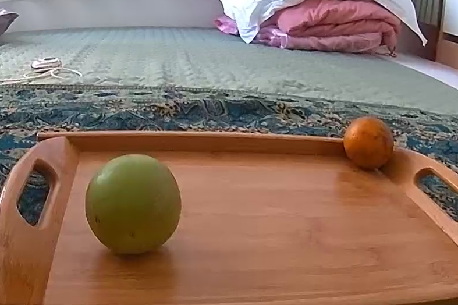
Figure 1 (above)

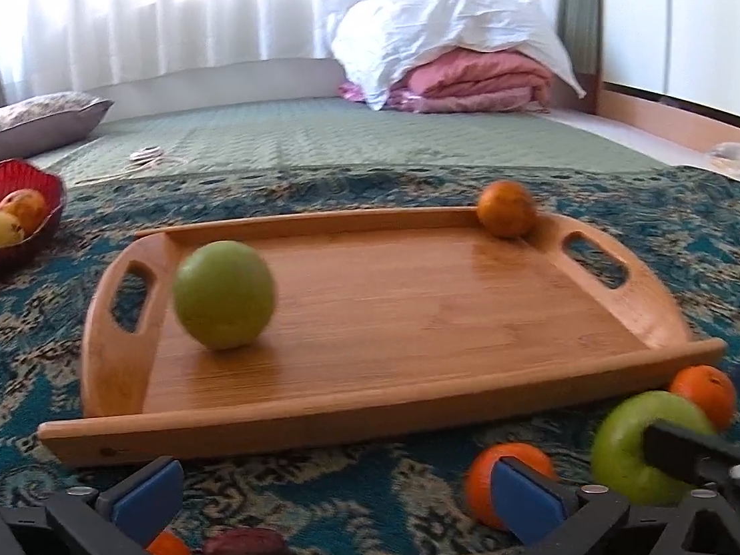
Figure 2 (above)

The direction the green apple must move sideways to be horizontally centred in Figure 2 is right.
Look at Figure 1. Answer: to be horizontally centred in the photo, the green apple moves right.
